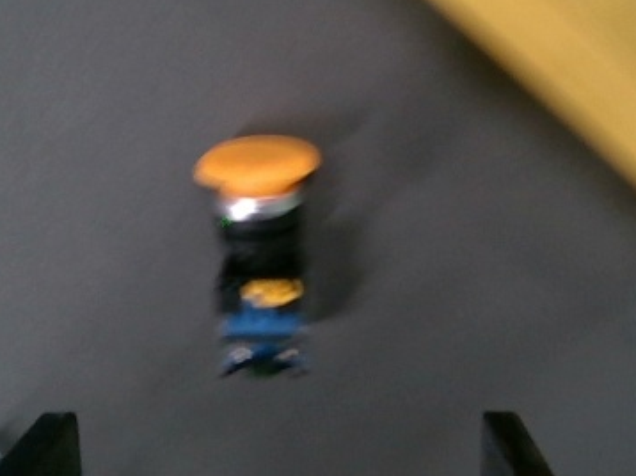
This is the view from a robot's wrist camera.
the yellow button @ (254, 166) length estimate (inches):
1.5
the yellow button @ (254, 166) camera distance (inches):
8.7
